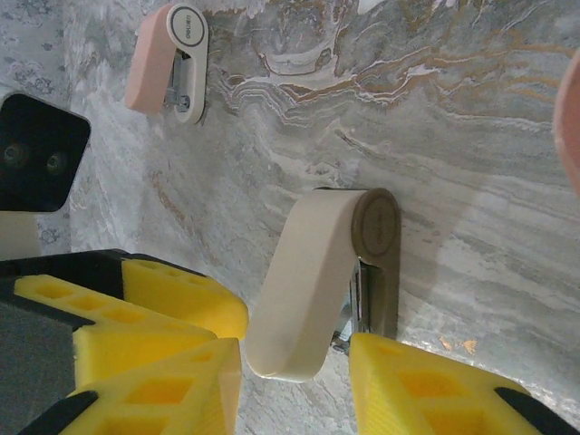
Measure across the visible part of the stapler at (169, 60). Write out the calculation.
True span ≈ 4.1 cm
Endpoints: (133, 56), (205, 65)
Span in pixels = √((205 − 133)² + (65 − 56)²) = 73 px
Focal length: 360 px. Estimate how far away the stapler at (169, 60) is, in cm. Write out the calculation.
Depth = focal length × true span / span in pixels = 360 × 4.1 / 73 = 20.2 cm
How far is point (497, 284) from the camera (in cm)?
10.4
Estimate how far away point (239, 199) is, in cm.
19.9
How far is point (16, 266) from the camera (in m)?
0.130
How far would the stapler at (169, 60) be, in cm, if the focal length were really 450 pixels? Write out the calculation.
Depth = focal length × true span / span in pixels = 450 × 4.1 / 73 = 25.3 cm
